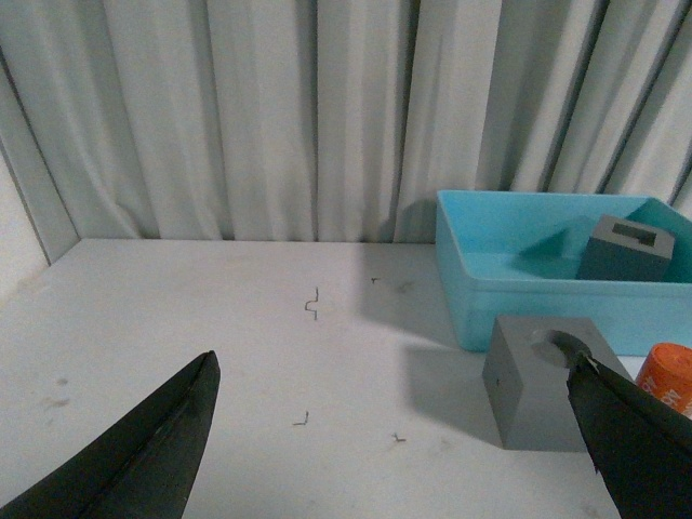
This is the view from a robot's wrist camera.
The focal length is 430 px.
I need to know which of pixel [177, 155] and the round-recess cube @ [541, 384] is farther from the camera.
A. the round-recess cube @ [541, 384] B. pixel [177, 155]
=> B
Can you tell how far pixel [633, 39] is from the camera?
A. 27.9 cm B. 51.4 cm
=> B
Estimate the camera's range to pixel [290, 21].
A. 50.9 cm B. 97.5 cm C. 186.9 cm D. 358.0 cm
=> A
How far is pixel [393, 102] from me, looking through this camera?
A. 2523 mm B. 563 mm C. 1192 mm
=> B
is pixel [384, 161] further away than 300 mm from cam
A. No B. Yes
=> B
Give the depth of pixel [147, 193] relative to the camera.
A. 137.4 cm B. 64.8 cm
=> B
